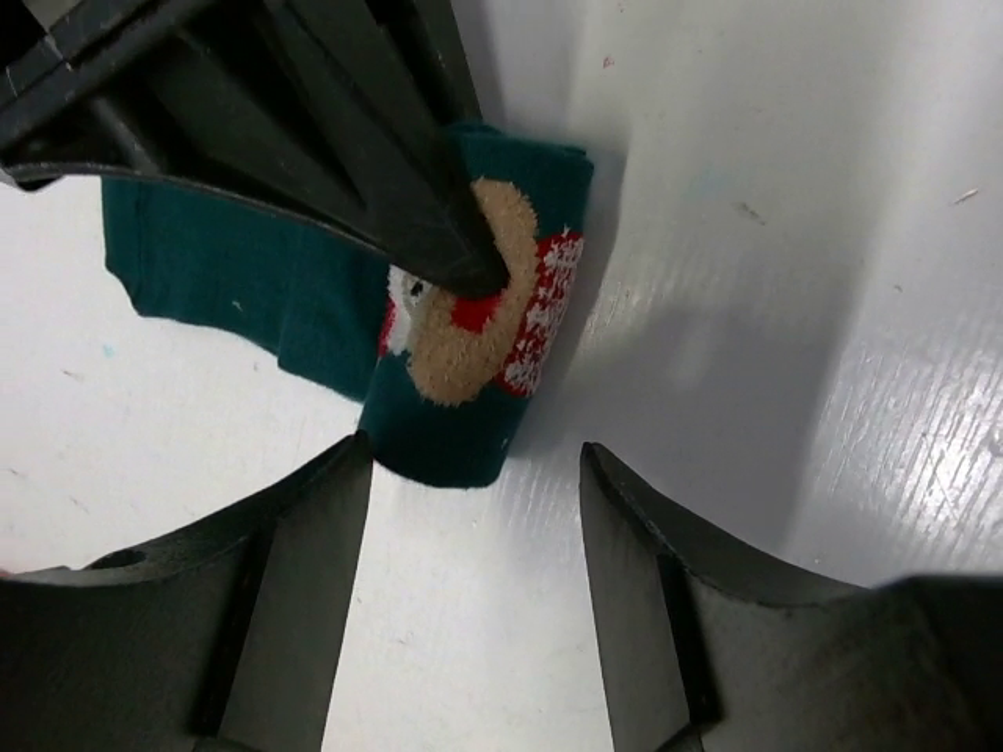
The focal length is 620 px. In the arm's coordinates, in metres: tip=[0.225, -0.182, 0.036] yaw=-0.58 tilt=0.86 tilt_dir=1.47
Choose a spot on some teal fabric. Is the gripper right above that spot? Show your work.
Teal fabric: at (199, 259)
Spot straight below the gripper: (487, 447)
Error right in the picture ≈ -0.123 m
Error up in the picture ≈ 0.050 m
Picture right, in the arm's axes = (cos(yaw), sin(yaw)) = (cos(-0.58), sin(-0.58)) = (0.836, -0.548)
Picture up, in the arm's axes = (-sin(yaw), cos(yaw)) = (0.548, 0.836)
Move = error right * picture right + error up * picture up = -0.123 * (0.836, -0.548) + 0.050 * (0.548, 0.836) = (-0.075, 0.109) m
Goal = tip + move = (0.225, -0.182) + (-0.075, 0.109) = (0.150, -0.073) m
Distance to move = sqrt((-0.075)^2 + 0.109^2) = 0.132 m
Lined up (within 0.02 m)? 0.132 >= 0.02, so no
